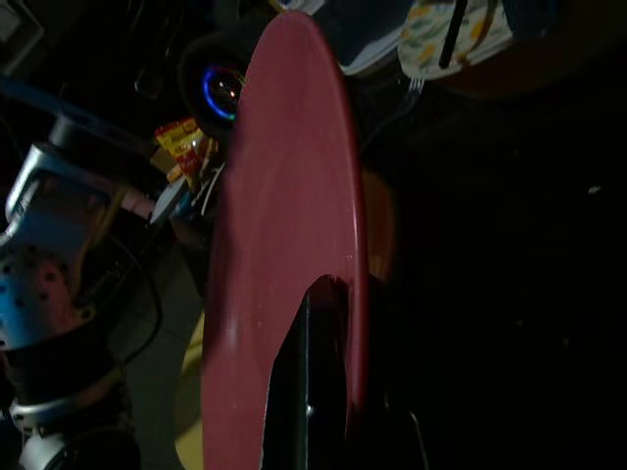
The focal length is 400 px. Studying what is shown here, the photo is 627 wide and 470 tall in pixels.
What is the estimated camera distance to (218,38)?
43.2 cm

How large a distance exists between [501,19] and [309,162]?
120mm

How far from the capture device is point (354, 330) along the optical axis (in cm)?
7.1

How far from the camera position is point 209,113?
483 mm

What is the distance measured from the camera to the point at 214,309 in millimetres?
243

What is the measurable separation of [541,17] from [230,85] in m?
0.372

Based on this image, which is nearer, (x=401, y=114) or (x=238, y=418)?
(x=238, y=418)

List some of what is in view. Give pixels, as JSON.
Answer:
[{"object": "plate", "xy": [285, 225]}]

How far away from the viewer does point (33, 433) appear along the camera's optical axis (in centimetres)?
25.7

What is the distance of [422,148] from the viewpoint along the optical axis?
264 mm

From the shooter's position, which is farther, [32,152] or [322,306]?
[32,152]

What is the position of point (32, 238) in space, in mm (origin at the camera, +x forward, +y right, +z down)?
(256, -181, 9)

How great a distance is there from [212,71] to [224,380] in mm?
365

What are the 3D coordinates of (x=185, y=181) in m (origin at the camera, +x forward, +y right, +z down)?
(0.884, -0.281, -0.097)

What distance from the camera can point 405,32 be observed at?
26.9 centimetres

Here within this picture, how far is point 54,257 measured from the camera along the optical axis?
10.40 inches

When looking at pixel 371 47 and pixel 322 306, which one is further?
pixel 371 47

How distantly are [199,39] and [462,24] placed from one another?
32.3 centimetres
